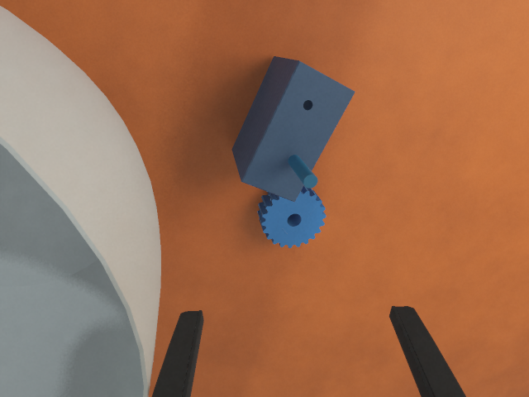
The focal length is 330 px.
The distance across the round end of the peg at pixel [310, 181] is 0.6 cm.
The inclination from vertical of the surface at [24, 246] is 90 degrees.
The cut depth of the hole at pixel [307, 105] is 0.4 cm.
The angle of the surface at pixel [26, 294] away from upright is 26 degrees.
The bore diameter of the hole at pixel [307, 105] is 0.5 cm.
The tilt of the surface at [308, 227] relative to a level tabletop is 0 degrees.
